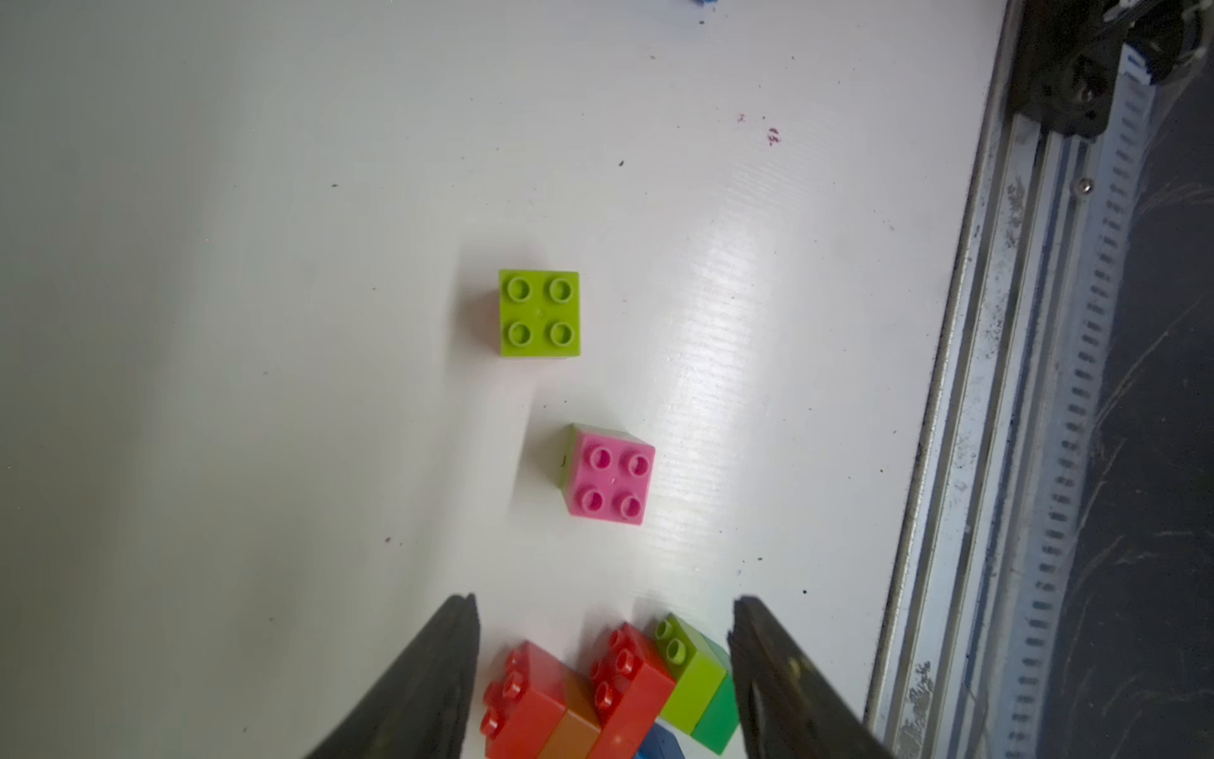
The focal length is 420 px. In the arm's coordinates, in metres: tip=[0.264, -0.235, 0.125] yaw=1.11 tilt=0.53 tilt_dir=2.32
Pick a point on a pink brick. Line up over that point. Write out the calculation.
Pink brick: at (609, 475)
Where the gripper would land: (557, 495)
Error right in the image: about 0.017 m
Error up in the image: about 0.014 m
Image right, in the arm's axes = (cos(yaw), sin(yaw)) = (cos(1.11), sin(1.11)) = (0.445, 0.896)
Image up, in the arm's axes = (-sin(yaw), cos(yaw)) = (-0.896, 0.445)
Move = error right * image right + error up * image up = 0.017 * (0.445, 0.896) + 0.014 * (-0.896, 0.445) = (-0.005, 0.021) m
New position = tip + move = (0.264, -0.235) + (-0.005, 0.021) = (0.259, -0.214) m
Distance to move = sqrt((-0.005)^2 + 0.021^2) = 0.022 m
Already lined up (within 0.02 m)? 0.022 >= 0.02, so no
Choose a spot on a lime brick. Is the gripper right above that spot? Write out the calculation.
Lime brick: at (539, 313)
Where the gripper would land: (557, 495)
Error right in the image: about -0.011 m
Error up in the image: about 0.076 m
Image right, in the arm's axes = (cos(yaw), sin(yaw)) = (cos(1.11), sin(1.11)) = (0.445, 0.896)
Image up, in the arm's axes = (-sin(yaw), cos(yaw)) = (-0.896, 0.445)
Move = error right * image right + error up * image up = -0.011 * (0.445, 0.896) + 0.076 * (-0.896, 0.445) = (-0.073, 0.024) m
New position = tip + move = (0.264, -0.235) + (-0.073, 0.024) = (0.191, -0.211) m
Distance to move = sqrt((-0.073)^2 + 0.024^2) = 0.077 m
Lined up (within 0.02 m)? 0.077 >= 0.02, so no
